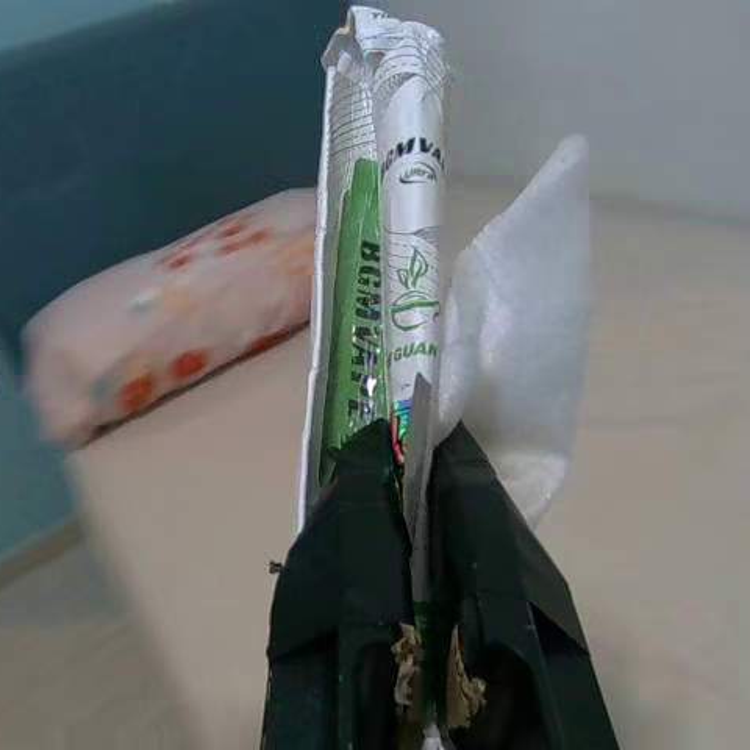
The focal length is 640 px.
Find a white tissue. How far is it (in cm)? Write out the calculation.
Location: (517, 303)
Edge pixels: (447, 320), (585, 334)
Size in pixels = √((585 − 447)² + (334 − 320)²) = 139 px
Actual size ≈ 2.0 cm
Depth = focal length × actual size ÷ size in pixels = 640 × 2.0 ÷ 139 = 9.2 cm
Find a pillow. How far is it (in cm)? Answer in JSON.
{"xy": [185, 308], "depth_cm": 84.7}
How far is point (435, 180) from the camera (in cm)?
11.9
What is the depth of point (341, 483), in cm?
7.9
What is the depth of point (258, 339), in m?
0.888
